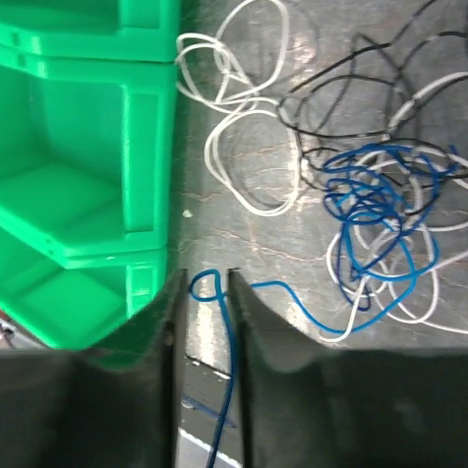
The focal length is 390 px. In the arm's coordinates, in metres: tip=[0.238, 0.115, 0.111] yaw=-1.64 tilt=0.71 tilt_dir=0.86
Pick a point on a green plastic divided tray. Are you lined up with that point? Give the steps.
Green plastic divided tray: at (111, 28)
Spot straight below the gripper: (304, 196)
Offset right in the picture ≈ -0.090 m
Offset up in the picture ≈ 0.087 m
Picture right, in the arm's axes = (cos(yaw), sin(yaw)) = (cos(-1.64), sin(-1.64)) = (-0.069, -0.998)
Picture up, in the arm's axes = (-sin(yaw), cos(yaw)) = (0.998, -0.069)
Move = offset right · picture right + offset up · picture up = -0.090 · (-0.069, -0.998) + 0.087 · (0.998, -0.069) = (0.093, 0.084) m
Target = tip + move = (0.238, 0.115) + (0.093, 0.084) = (0.331, 0.199) m
Length of the move = √(0.093² + 0.084²) = 0.125 m
Lined up (within 0.02 m)? 0.125 ≥ 0.02, so no
